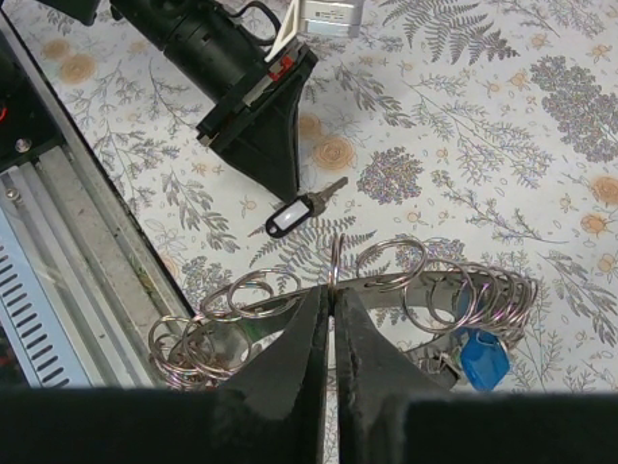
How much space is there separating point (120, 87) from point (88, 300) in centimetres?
22.7

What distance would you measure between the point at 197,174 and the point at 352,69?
0.621ft

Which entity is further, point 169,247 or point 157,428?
point 169,247

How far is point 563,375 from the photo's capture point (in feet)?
1.288

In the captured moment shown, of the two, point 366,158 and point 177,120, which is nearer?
point 366,158

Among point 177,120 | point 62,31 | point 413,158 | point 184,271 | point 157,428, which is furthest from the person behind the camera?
point 62,31

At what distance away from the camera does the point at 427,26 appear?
553 millimetres

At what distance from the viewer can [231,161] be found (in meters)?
0.436

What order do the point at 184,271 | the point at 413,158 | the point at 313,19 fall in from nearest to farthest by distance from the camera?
the point at 313,19
the point at 184,271
the point at 413,158

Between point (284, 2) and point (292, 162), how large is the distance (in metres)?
0.243

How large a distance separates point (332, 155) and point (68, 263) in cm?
25.2

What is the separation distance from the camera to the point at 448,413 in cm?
3.3

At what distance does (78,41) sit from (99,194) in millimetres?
200

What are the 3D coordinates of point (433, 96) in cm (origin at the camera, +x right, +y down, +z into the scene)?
(12.3, -13.3, 51.3)

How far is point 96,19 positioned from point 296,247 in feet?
1.185

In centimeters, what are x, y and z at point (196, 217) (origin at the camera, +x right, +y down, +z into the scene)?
(-10.0, -1.3, 47.6)

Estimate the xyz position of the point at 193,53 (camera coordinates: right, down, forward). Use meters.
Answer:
(-0.083, -0.129, 0.384)

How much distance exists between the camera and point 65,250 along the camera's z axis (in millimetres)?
473

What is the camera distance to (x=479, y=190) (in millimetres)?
465

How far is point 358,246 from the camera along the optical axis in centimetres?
45.2

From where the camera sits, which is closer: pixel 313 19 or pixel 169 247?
pixel 313 19

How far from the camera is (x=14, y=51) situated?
57.6cm

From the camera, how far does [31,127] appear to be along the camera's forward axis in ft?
1.706
